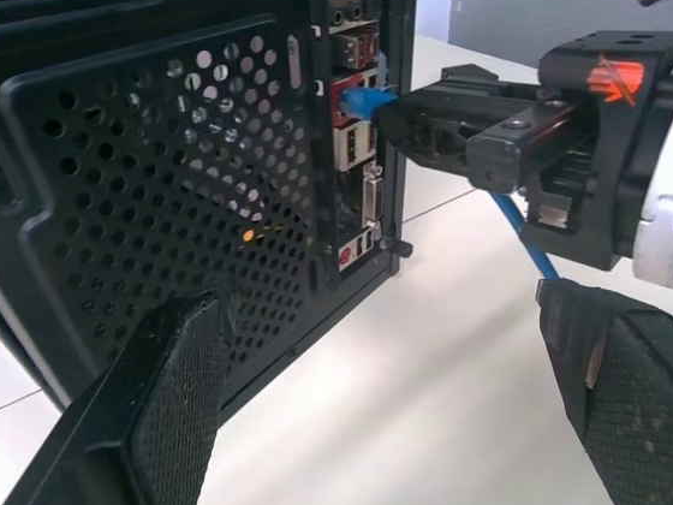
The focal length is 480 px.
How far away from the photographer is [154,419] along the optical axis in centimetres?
6.3

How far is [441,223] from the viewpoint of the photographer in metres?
0.35

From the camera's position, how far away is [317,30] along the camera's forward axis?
176 mm

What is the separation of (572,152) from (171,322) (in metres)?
0.11

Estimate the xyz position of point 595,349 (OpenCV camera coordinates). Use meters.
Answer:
(0.044, 0.016, 0.078)

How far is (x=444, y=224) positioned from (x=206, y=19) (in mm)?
243

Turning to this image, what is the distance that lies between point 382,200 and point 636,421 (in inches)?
8.11

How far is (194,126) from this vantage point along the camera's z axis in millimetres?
151

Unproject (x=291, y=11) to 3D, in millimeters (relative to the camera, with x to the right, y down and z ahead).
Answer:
(-16, -84, 163)

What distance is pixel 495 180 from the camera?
10.6 centimetres

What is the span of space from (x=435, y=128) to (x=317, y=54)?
5.6 centimetres

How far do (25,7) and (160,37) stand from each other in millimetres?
33

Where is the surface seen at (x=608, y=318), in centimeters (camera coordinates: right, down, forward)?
(4.4, 1.1, 7.4)

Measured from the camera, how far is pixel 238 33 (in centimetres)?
15.1

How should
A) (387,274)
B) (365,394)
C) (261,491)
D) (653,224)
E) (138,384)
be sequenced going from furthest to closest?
1. (387,274)
2. (365,394)
3. (261,491)
4. (653,224)
5. (138,384)

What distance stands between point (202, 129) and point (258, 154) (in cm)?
2.9

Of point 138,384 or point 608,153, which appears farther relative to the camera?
point 608,153

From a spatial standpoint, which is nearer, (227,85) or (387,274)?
(227,85)

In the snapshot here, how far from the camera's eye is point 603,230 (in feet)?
0.41

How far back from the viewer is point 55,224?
131 millimetres

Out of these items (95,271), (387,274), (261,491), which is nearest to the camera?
(95,271)

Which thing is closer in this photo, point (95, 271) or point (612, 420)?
point (612, 420)

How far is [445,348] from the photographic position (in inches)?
10.21
